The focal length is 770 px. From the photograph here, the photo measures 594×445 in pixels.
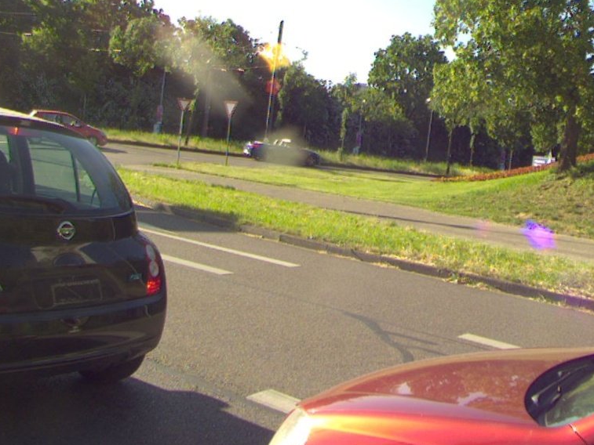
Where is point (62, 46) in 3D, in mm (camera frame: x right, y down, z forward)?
(-21506, -15749, 73167)

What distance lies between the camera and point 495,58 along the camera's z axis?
2005 centimetres

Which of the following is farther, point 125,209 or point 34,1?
point 34,1

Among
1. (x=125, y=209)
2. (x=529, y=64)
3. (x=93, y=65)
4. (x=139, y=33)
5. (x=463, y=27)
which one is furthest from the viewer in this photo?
(x=93, y=65)

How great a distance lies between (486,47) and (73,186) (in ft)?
56.8

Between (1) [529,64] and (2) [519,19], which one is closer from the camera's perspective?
(2) [519,19]

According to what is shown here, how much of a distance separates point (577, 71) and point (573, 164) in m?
5.35

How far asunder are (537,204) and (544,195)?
2.73 feet

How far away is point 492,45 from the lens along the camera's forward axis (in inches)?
810

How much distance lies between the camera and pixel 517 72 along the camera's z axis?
63.9 feet

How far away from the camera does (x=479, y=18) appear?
1978cm

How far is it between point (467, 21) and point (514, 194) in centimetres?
529

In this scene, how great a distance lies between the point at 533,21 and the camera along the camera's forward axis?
1869 centimetres

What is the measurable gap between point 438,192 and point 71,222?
955 inches

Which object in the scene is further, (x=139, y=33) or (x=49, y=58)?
(x=49, y=58)

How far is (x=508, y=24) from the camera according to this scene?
1909 cm

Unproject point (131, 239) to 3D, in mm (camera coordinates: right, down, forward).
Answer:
(-908, 83, 4438)

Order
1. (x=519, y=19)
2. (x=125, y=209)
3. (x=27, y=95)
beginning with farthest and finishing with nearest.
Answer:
(x=27, y=95)
(x=519, y=19)
(x=125, y=209)

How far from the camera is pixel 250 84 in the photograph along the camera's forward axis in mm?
75930

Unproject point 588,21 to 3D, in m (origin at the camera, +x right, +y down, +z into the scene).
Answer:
(7.30, -4.83, 18.45)

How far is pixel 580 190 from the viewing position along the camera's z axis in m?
21.6

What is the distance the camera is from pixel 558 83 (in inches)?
848

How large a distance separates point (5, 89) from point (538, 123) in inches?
1973
